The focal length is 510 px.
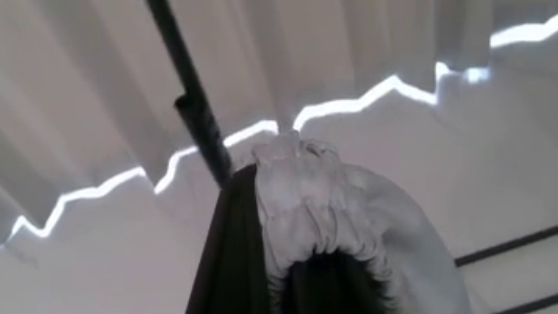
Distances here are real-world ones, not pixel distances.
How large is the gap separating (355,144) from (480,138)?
32.1cm

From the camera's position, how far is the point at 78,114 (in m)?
1.347

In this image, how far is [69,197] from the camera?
61.11 inches

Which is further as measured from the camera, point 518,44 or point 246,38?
point 518,44

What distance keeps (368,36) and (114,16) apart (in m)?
0.682

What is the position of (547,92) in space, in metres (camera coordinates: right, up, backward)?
(0.716, 0.167, -1.459)

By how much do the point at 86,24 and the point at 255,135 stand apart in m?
0.576

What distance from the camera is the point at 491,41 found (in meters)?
1.571

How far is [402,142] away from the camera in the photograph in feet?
4.746

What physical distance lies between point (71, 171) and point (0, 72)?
391 mm

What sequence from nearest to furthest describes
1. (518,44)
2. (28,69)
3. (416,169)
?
(28,69)
(416,169)
(518,44)

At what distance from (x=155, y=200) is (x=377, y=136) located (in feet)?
2.191

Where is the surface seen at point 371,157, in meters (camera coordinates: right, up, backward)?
(0.250, -0.003, -1.436)

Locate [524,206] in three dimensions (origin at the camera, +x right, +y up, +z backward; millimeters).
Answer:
(574, -121, -1255)

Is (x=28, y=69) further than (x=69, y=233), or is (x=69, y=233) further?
(x=69, y=233)

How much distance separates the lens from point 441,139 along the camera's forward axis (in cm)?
142.8

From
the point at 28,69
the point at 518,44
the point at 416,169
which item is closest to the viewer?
the point at 28,69

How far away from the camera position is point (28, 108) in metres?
1.292

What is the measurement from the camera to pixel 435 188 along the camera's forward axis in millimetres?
1334

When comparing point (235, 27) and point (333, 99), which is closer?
point (235, 27)

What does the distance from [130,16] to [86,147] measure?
17.01 inches

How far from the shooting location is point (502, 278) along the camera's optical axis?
1.152 metres

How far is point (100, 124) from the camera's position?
1388mm
